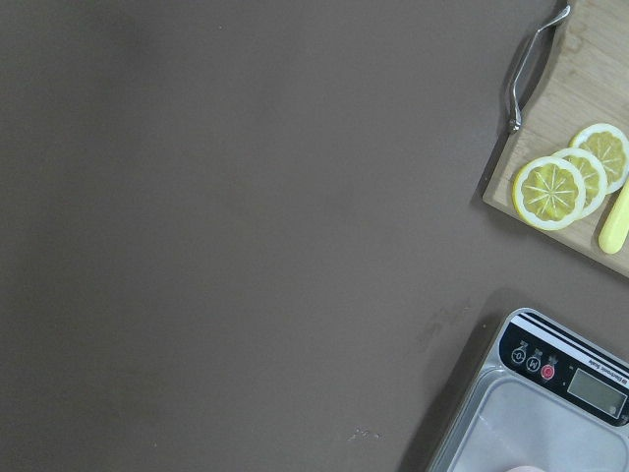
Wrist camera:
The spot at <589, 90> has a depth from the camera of 37.3 cm.
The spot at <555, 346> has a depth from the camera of 36.6 cm.
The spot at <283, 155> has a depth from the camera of 35.2 cm.
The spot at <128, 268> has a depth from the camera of 33.5 cm.
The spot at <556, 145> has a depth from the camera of 36.8 cm.
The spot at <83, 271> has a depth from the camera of 33.0 cm.
